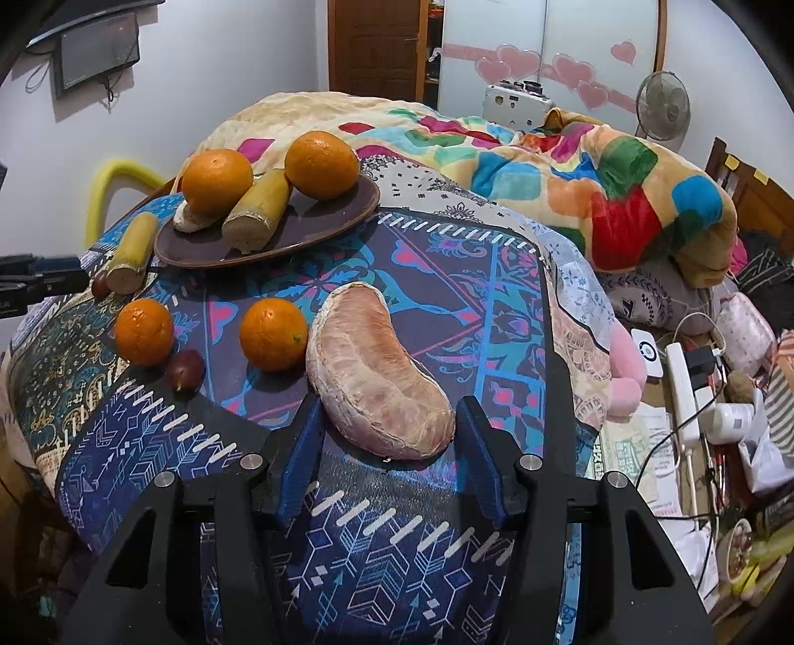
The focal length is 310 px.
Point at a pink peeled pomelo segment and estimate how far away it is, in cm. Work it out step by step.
Location: (377, 367)
Edges: (325, 410), (410, 356)
Apparent size = √((410 - 325)² + (410 - 356)²) = 101 px
Real size ≈ 4.1 cm
Distance = focal length · real size / apparent size = 310 · 4.1 / 101 = 12.6 cm
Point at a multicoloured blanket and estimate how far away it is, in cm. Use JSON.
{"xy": [546, 164], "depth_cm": 48.8}
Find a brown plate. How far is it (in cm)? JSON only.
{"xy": [318, 224], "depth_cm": 22.3}
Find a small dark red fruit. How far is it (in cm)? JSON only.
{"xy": [185, 370], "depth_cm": 11.9}
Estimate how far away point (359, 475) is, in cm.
10.6
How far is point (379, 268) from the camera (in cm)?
19.1
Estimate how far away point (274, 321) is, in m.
0.12
